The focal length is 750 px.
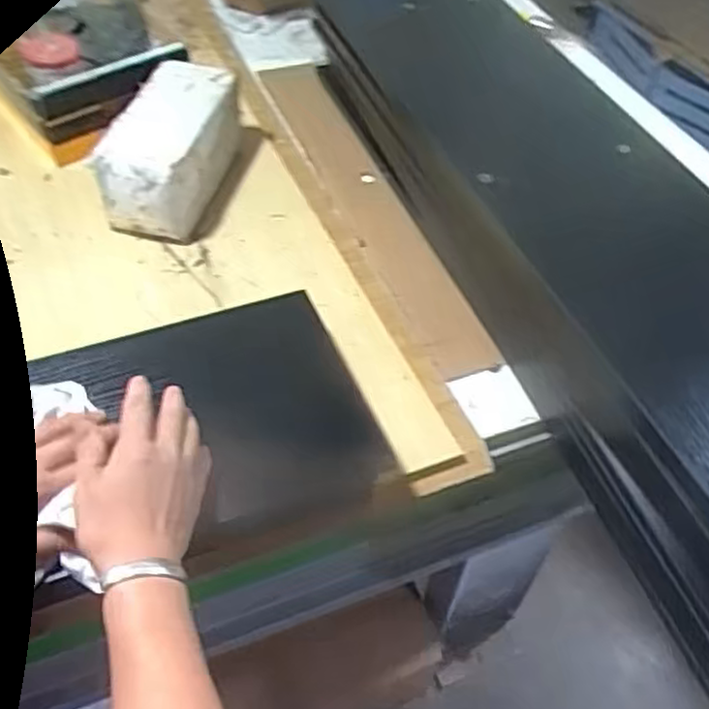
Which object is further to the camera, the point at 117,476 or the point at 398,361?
the point at 398,361

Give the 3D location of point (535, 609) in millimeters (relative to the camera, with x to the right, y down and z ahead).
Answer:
(386, 546, 1594)

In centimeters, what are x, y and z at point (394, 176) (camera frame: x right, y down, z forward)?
(5.6, -24.6, 103.2)

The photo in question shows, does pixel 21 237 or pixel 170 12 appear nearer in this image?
pixel 21 237

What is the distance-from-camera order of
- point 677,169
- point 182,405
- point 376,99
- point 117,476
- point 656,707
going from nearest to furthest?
point 117,476, point 182,405, point 677,169, point 376,99, point 656,707

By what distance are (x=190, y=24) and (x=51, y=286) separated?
0.72 m

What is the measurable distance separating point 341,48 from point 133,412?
33.57 inches

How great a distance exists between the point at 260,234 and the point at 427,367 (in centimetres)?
28.9

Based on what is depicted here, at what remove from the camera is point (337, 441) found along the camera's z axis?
0.67 m

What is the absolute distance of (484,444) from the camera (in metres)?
0.73

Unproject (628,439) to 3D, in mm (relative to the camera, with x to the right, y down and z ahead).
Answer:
(250, 77, 680)

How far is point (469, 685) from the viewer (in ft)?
4.82

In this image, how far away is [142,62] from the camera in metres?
1.01

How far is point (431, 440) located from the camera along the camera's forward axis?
72.0 cm

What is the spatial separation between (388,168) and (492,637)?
1.00 metres

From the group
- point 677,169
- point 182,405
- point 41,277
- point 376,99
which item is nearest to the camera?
point 182,405

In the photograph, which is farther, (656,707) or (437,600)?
(656,707)

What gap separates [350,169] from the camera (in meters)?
1.08

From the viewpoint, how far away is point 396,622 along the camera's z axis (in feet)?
4.09

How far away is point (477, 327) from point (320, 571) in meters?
0.31

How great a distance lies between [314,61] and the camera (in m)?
1.28

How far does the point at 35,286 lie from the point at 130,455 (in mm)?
456

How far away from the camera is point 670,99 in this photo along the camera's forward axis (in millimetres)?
1983
